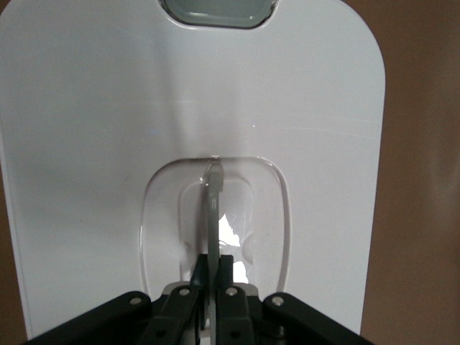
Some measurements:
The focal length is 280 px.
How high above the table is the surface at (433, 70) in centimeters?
Approx. 0.0 centimeters
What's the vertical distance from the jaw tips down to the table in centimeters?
Approx. 18.6 centimeters
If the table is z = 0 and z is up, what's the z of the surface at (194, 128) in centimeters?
Approx. 16.6 centimeters
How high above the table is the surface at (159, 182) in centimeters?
Approx. 16.4 centimeters
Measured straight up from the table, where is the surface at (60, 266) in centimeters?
Approx. 16.2 centimeters
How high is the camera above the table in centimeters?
Approx. 33.5 centimeters
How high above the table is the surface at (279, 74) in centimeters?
Approx. 16.7 centimeters
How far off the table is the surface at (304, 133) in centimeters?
Approx. 16.4 centimeters
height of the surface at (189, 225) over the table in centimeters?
Approx. 16.6 centimeters
